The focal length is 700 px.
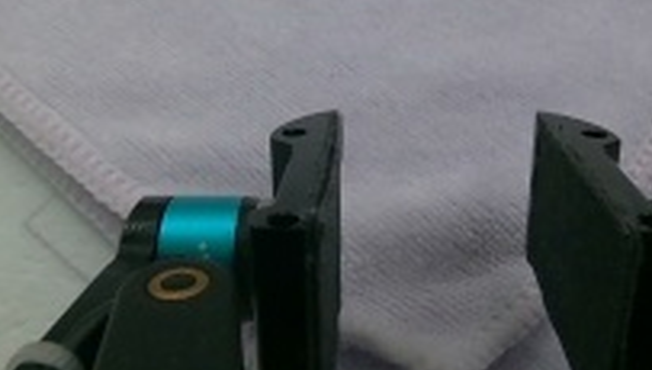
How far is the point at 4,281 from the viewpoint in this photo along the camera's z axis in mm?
122

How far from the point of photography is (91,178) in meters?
0.127

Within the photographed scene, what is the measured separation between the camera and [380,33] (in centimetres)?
14.1

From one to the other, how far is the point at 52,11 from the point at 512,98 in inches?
3.82

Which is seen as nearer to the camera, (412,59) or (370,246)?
(370,246)

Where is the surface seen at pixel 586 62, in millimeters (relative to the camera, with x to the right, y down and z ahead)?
(52, -24, 134)

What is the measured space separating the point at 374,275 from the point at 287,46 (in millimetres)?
58

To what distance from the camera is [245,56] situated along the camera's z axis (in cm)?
14.2

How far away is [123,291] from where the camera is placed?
0.071 m

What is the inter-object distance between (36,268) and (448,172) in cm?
7.2

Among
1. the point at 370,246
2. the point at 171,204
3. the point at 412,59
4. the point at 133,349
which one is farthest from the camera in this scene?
the point at 412,59

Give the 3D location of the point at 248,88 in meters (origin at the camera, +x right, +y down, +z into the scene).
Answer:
(-0.015, -0.019, 0.139)

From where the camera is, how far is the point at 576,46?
5.48 inches

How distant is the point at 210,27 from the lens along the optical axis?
5.75 inches

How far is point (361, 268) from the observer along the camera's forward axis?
0.106m

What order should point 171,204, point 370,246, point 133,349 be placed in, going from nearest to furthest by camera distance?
1. point 133,349
2. point 171,204
3. point 370,246

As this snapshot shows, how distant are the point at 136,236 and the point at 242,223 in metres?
0.013

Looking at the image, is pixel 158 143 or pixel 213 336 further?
pixel 158 143

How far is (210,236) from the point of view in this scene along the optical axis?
0.082 metres

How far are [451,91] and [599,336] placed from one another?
5.9cm

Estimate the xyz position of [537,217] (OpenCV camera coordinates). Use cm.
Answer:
(3.0, 0.4, 9.8)

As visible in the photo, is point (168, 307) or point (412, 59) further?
point (412, 59)
